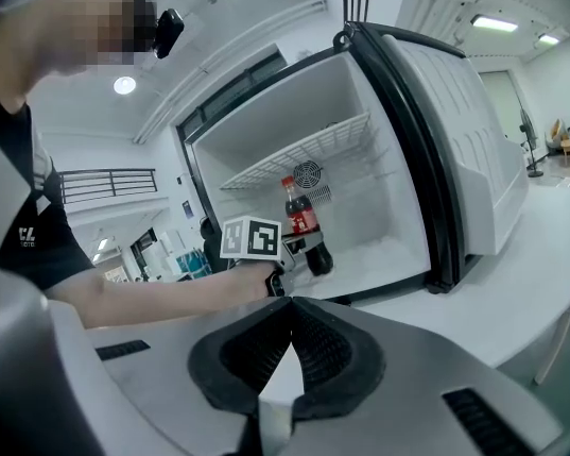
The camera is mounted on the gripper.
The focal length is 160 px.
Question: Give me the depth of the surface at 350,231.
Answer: 45.3 cm

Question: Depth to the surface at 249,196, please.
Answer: 46.3 cm

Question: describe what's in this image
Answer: A wide-angle gripper view of a person reaching a marker-tagged device toward a cola bottle in an open mini fridge, in a bright white indoor space.

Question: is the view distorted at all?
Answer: yes, strong fisheye distortion

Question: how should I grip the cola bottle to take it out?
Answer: Firmly around the body, without squeezing hard

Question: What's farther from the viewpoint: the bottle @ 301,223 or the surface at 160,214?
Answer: the surface at 160,214

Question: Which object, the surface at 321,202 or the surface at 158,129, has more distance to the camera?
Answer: the surface at 158,129

